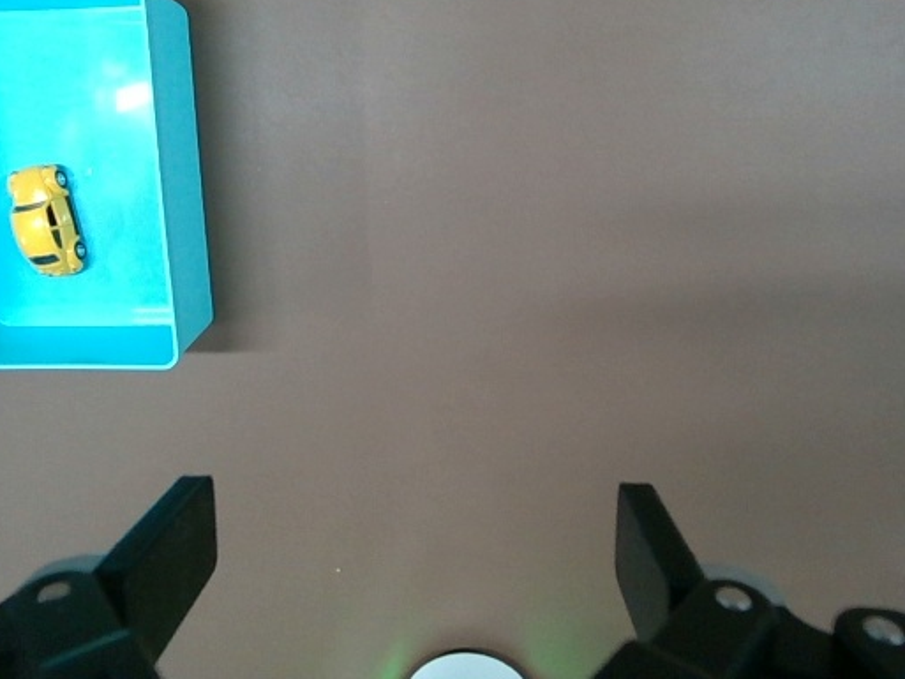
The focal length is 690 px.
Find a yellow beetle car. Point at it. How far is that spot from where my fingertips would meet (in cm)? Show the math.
Where the fingertips would meet: pixel (417, 521), depth ≈ 16.4 cm
Yellow beetle car: pixel (44, 228), depth ≈ 62.3 cm
Forward = object depth − fingertip depth = 62.3 − 16.4 = 45.9 cm
Right of the fingertips ≈ -37.1 cm
Down from the fingertips ≈ -9.4 cm
Straight-line distance = √(forward² + right² + down²) = √(45.9² + (-37.1)² + (-9.4)²) = 59.8 cm
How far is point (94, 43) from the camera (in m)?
0.628
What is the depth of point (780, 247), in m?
0.637
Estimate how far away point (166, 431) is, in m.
0.696
